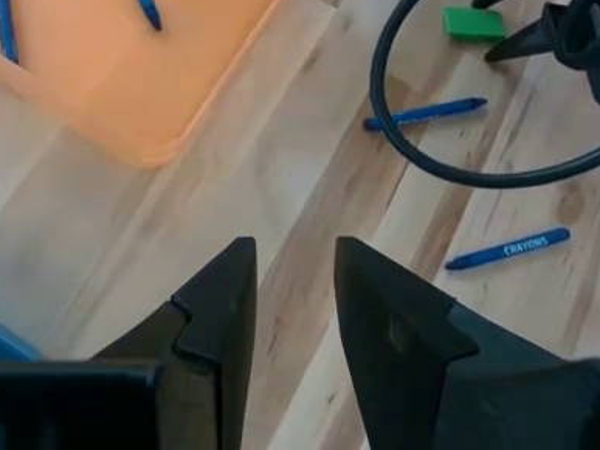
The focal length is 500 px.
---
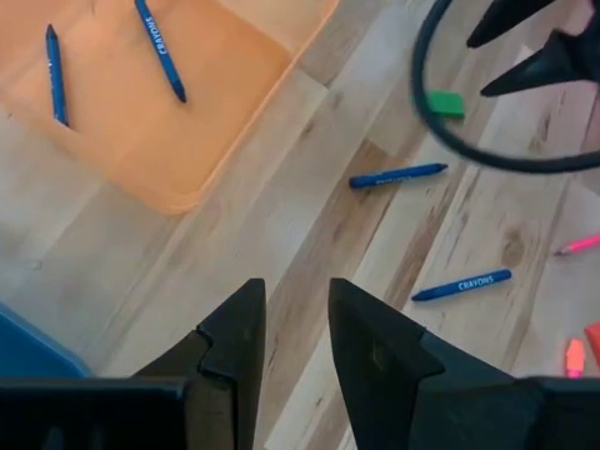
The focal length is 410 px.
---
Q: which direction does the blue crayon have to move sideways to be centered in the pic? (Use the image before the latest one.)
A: left
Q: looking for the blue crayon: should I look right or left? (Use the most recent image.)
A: right
